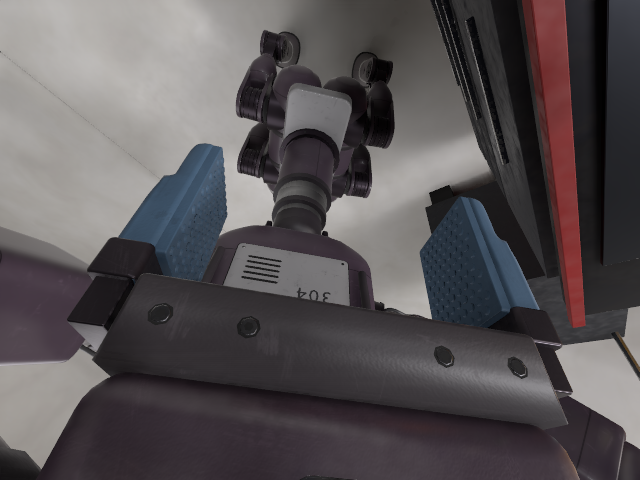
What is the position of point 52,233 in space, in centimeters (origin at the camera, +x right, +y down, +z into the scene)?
(-211.9, -5.2, 234.9)

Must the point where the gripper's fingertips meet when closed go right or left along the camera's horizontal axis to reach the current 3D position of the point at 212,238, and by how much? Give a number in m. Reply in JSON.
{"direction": "left", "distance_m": 0.050}

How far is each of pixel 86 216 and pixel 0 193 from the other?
539 millimetres

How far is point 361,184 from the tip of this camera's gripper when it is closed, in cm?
101.2

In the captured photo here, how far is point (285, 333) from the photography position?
6.2cm

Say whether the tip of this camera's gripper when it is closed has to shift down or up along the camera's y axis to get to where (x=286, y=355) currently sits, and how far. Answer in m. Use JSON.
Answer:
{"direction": "down", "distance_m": 0.038}

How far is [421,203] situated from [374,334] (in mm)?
1905

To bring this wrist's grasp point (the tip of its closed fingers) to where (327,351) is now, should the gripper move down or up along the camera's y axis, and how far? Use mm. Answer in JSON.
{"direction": "down", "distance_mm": 38}

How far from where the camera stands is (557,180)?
486mm

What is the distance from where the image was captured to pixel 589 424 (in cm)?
38.7

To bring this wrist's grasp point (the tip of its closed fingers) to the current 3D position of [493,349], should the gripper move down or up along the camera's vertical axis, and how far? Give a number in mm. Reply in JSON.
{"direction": "down", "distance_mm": 40}

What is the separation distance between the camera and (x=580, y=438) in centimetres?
37.7

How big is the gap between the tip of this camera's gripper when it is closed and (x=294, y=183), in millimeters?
653

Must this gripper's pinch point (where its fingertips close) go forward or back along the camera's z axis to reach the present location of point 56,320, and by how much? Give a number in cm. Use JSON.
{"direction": "forward", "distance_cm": 16.3}

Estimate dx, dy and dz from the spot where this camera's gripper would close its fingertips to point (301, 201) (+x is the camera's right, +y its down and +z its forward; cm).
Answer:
(-5.2, -7.9, 59.3)

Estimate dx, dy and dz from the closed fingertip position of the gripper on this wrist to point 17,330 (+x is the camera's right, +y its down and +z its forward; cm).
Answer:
(-27.7, 9.6, 13.4)

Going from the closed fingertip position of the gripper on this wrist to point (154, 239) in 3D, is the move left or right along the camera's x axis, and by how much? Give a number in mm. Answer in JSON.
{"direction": "left", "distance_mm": 50}

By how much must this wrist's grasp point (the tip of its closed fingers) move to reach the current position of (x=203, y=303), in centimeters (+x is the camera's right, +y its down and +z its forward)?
(-3.1, 2.8, -6.7)

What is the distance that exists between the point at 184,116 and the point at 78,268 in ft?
4.782

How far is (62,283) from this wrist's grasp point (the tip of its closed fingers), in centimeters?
30.5
